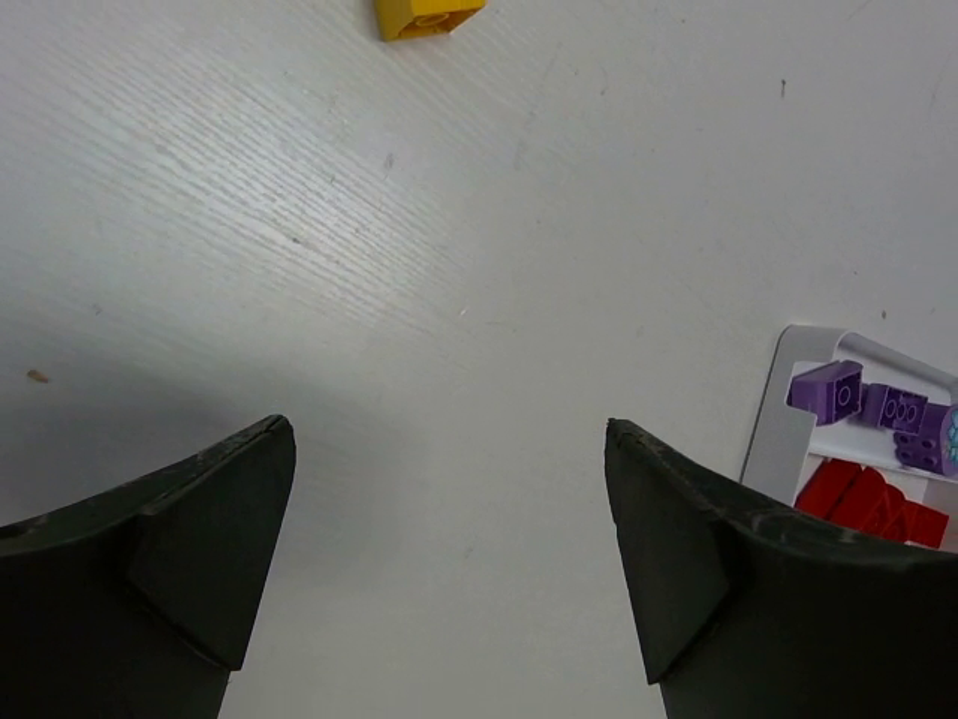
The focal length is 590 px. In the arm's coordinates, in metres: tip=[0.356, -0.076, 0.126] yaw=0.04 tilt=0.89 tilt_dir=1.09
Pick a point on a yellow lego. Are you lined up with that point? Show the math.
Yellow lego: at (394, 29)
Spot straight below the gripper: (316, 370)
Error right in the picture: about 0.030 m
Error up in the picture: about 0.135 m
Picture right, in the arm's axes = (cos(yaw), sin(yaw)) = (cos(0.04), sin(0.04)) = (0.999, 0.040)
Picture up, in the arm's axes = (-sin(yaw), cos(yaw)) = (-0.040, 0.999)
Move = error right * picture right + error up * picture up = 0.030 * (0.999, 0.040) + 0.135 * (-0.040, 0.999) = (0.025, 0.136) m
Target = tip + move = (0.356, -0.076) + (0.025, 0.136) = (0.381, 0.060) m
Length of the move = sqrt(0.025^2 + 0.136^2) = 0.138 m
Lined up (within 0.02 m)? 0.138 >= 0.02, so no
